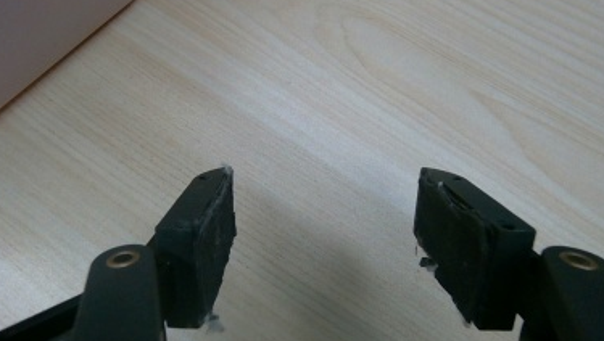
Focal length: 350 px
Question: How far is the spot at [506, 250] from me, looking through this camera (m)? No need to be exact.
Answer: About 0.07 m

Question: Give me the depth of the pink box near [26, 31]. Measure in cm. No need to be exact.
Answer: About 12 cm

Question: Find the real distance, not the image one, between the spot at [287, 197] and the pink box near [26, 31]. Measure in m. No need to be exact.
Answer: About 0.11 m

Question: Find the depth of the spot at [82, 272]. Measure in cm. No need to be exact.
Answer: About 12 cm

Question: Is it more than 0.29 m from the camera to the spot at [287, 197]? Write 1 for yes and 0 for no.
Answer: 0

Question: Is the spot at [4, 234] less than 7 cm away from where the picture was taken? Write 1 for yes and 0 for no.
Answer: 0

